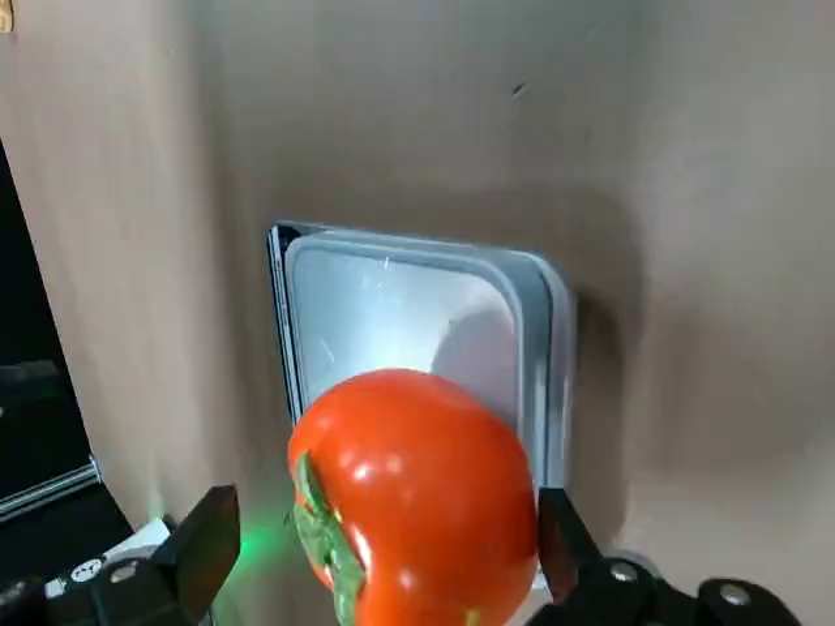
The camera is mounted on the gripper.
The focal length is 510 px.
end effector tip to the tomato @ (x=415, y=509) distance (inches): 1.0
